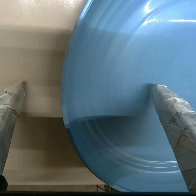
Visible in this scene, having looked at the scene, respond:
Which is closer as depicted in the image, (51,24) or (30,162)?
(51,24)

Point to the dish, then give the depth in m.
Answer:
(144, 54), 0.141 m

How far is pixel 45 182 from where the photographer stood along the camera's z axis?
16.6 cm

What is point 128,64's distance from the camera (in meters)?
0.139

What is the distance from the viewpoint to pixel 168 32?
139 millimetres

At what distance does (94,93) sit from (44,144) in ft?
0.212

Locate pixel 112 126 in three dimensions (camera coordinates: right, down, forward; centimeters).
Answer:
(1.2, 2.4, 14.9)

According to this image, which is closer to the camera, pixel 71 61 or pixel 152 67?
pixel 71 61

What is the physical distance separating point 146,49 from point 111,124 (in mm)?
65

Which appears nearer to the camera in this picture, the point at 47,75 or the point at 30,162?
the point at 47,75

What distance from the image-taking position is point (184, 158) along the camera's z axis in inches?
3.71

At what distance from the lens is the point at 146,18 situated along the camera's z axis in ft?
0.430

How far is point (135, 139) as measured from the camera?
6.16 inches

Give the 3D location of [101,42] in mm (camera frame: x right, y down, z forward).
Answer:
(2, -39, 127)

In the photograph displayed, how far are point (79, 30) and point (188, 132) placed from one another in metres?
0.088

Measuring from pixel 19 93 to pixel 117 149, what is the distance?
0.093 m

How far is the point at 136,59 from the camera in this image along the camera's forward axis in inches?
5.49

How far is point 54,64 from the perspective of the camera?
0.128 m
